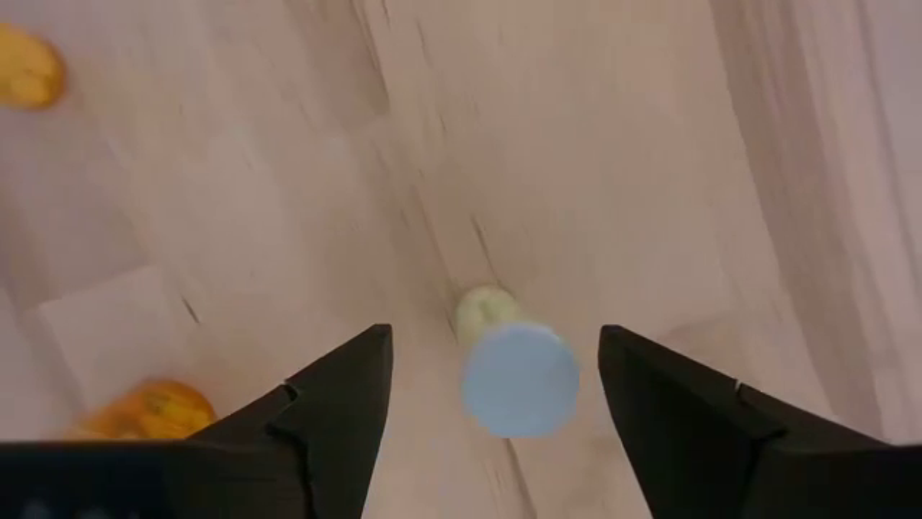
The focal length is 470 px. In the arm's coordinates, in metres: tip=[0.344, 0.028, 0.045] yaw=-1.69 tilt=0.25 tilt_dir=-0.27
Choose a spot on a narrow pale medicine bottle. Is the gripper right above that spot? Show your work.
Narrow pale medicine bottle: at (507, 366)
Going straight down, the gripper lands at: (503, 343)
Offset right in the image ≈ 0.000 m
Offset up in the image ≈ -0.003 m
Image right, in the arm's axes = (cos(yaw), sin(yaw)) = (cos(-1.69), sin(-1.69)) = (-0.119, -0.993)
Image up, in the arm's axes = (-sin(yaw), cos(yaw)) = (0.993, -0.119)
Move = offset right * image right + offset up * image up = 0.000 * (-0.119, -0.993) + (-0.003) * (0.993, -0.119) = (-0.003, 0.000) m
Goal = tip + move = (0.344, 0.028) + (-0.003, 0.000) = (0.341, 0.028) m
Length of the move = sqrt((-0.003)^2 + 0.000^2) = 0.003 m
Lined up (within 0.02 m)? 0.003 < 0.02, so yes
